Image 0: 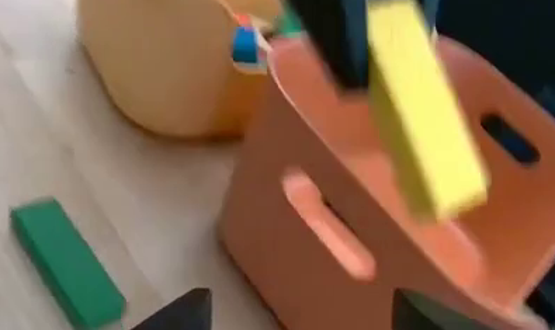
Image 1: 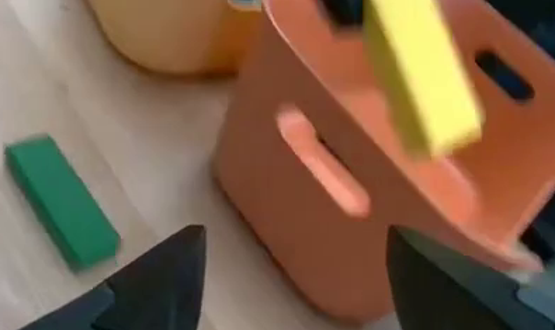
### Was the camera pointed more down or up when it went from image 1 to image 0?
up

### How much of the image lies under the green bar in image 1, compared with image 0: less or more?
more

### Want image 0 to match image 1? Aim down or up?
down

